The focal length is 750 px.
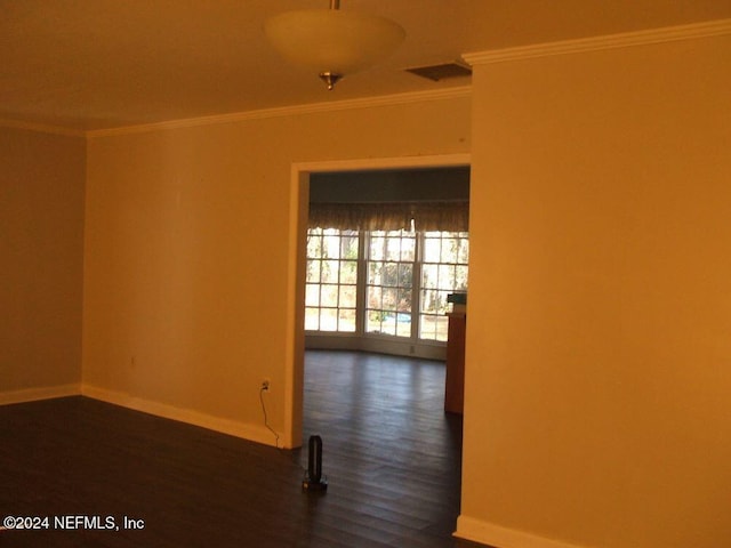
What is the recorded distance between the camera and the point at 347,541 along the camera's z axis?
3760 mm

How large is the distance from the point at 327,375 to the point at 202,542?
16.6ft

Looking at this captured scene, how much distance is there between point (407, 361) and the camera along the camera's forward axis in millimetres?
10070

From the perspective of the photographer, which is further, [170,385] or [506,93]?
[170,385]

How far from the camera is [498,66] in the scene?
376 cm

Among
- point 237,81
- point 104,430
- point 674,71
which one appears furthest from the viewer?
point 104,430

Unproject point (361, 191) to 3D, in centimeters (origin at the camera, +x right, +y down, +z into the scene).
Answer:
(-6, -116, 1052)

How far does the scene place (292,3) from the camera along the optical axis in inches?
124

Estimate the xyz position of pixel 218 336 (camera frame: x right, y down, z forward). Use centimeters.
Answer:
(-116, 49, 594)

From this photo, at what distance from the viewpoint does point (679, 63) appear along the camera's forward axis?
129 inches

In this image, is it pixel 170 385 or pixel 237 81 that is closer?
pixel 237 81

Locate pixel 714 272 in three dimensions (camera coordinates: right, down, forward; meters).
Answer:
(1.48, -0.01, 3.19)

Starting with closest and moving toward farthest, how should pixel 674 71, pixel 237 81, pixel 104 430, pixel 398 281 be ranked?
1. pixel 674 71
2. pixel 237 81
3. pixel 104 430
4. pixel 398 281

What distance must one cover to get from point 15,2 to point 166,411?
12.6 feet

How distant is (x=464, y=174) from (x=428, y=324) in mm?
2125

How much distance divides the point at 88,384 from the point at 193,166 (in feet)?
8.05

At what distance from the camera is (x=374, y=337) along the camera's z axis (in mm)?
10805

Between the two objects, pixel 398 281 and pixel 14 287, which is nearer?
pixel 14 287

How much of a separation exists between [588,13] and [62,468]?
402 cm

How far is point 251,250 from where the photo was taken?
5.72 m

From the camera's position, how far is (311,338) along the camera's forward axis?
430 inches

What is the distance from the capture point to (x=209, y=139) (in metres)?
5.98

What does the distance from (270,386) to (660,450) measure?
305 centimetres
